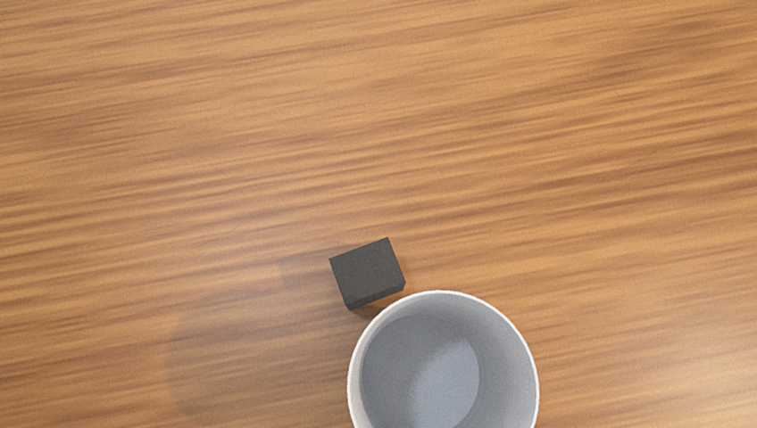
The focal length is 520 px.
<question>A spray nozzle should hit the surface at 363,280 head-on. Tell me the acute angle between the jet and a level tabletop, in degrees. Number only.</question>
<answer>90</answer>
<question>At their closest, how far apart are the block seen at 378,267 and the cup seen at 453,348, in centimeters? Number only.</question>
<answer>1.4</answer>
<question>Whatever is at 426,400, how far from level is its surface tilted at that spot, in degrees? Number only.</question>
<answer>0</answer>
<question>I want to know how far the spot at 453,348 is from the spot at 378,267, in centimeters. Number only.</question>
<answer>7.3</answer>
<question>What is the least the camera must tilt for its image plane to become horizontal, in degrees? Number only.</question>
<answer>15</answer>
